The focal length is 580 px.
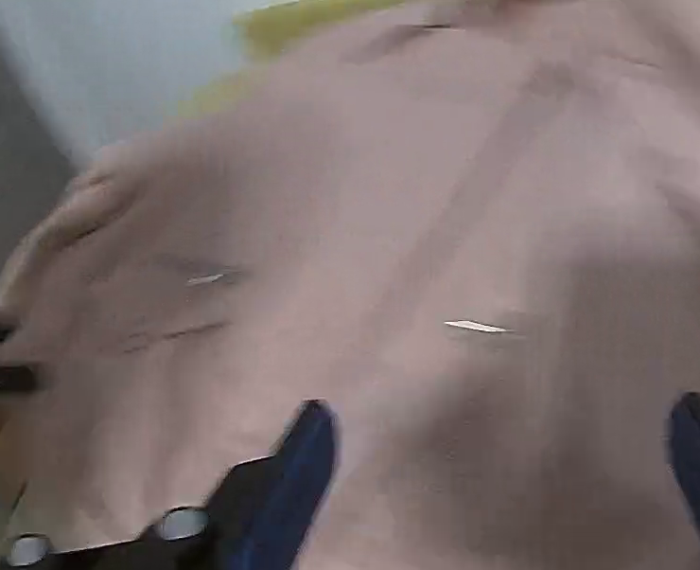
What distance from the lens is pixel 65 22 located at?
109.4 cm

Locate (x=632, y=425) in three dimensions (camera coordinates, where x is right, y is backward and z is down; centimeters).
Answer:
(9.8, -18.6, 5.1)

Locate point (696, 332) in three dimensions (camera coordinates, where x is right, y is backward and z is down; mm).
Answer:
(134, -198, 20)

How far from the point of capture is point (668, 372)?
19.2cm

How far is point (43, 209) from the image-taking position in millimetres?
1402

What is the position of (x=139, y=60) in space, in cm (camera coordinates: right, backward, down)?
(-42.2, -100.9, -41.3)

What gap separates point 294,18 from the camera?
687mm

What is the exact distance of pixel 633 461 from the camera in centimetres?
17.7

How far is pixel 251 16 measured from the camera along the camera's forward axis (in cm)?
73.3

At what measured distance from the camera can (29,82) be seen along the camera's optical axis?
1.31 m

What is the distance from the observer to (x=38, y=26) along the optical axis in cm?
119.1

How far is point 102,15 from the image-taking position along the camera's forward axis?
38.56 inches
